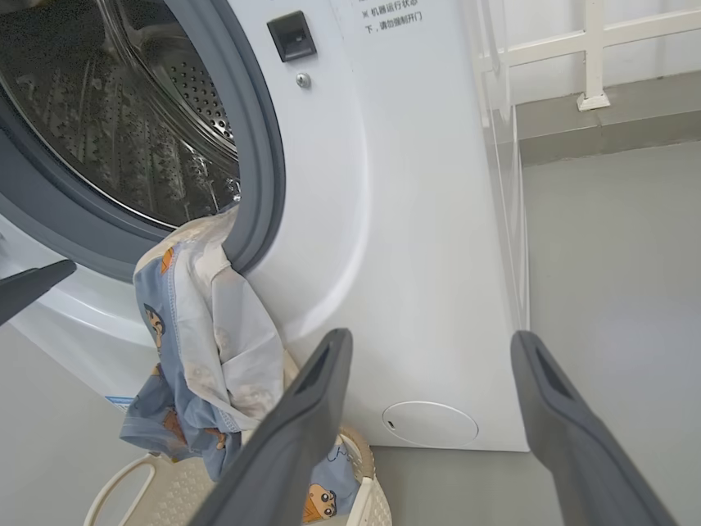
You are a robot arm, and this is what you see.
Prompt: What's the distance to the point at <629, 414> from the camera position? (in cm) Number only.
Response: 40.9

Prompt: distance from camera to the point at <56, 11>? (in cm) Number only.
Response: 54.1

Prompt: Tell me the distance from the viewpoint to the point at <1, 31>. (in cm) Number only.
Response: 45.9

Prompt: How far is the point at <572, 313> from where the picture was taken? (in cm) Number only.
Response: 54.2

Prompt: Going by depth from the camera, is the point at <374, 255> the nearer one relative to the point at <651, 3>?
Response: Yes

